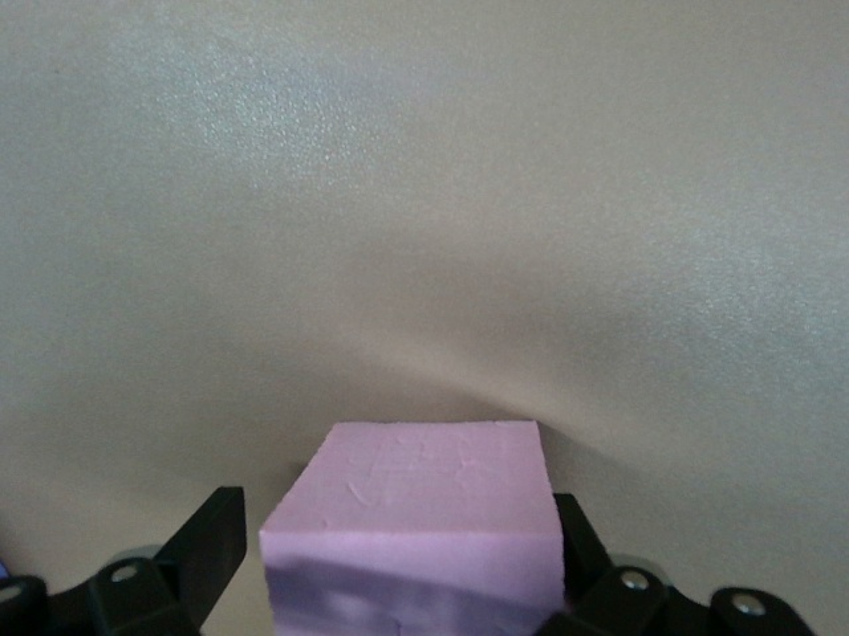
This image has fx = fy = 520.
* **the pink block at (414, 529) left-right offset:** 0.8 cm to the right
